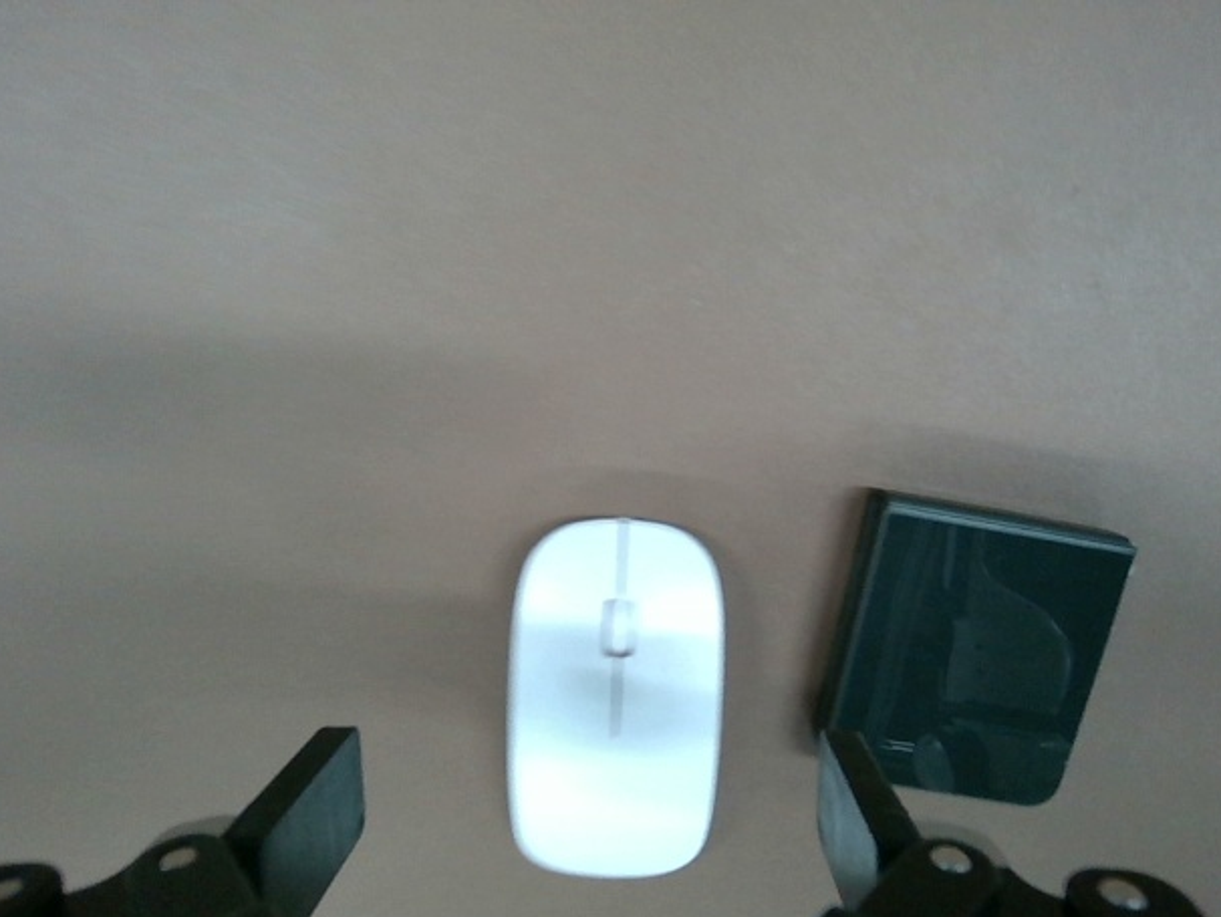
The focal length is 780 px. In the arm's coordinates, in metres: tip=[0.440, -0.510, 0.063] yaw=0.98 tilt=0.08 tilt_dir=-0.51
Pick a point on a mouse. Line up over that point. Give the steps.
Mouse: pixel (619, 603)
Going straight down, the gripper lands at: (601, 697)
Error right in the image ≈ 0.006 m
Error up in the image ≈ 0.026 m
Image right, in the arm's axes = (cos(yaw), sin(yaw)) = (cos(0.98), sin(0.98)) = (0.557, 0.830)
Image up, in the arm's axes = (-sin(yaw), cos(yaw)) = (-0.830, 0.557)
Move = error right · image right + error up · image up = 0.006 · (0.557, 0.830) + 0.026 · (-0.830, 0.557) = (-0.018, 0.019) m
New position = tip + move = (0.440, -0.510) + (-0.018, 0.019) = (0.422, -0.491) m
Distance to move = √((-0.018)² + 0.019²) = 0.026 m
Lined up before the move (within 0.02 m)? 0.026 ≥ 0.02, so no
